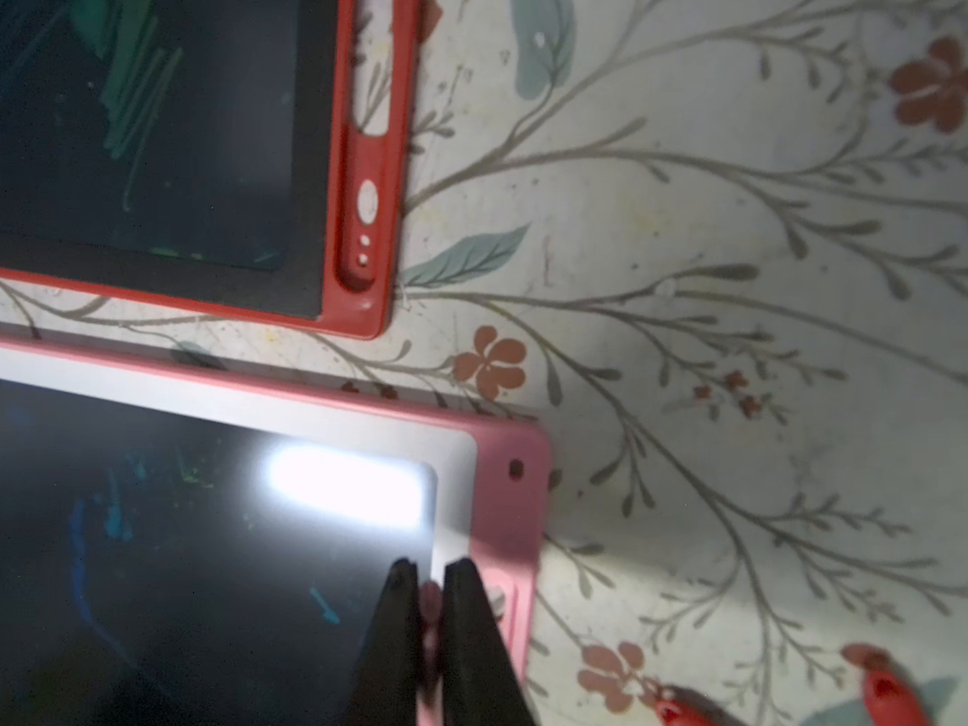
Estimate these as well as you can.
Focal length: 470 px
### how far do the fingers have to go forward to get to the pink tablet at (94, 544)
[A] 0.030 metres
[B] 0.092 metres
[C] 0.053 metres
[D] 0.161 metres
[A]

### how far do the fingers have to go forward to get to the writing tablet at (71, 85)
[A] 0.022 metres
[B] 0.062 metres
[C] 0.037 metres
[B]

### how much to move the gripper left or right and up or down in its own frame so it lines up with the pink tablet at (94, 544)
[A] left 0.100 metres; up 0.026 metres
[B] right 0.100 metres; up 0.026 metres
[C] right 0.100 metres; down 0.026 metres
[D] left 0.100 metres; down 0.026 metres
[D]

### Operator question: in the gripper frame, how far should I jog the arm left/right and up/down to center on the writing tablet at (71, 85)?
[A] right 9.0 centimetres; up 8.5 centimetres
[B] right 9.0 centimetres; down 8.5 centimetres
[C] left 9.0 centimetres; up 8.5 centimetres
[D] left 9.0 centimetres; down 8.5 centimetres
[C]

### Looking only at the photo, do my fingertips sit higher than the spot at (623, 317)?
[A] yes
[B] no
[B]

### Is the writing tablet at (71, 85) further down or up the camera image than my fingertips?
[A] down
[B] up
[B]

